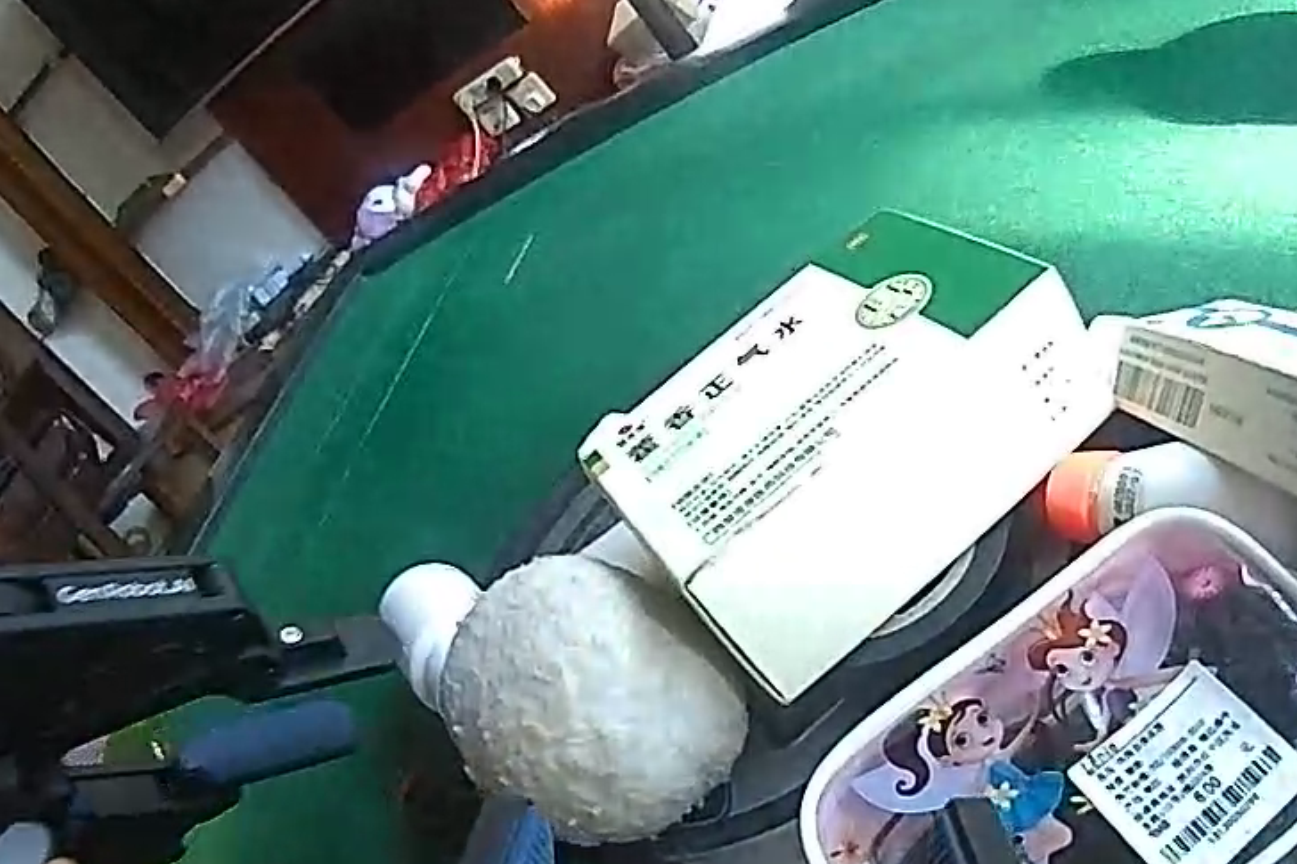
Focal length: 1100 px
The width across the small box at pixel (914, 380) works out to 10.0 cm.
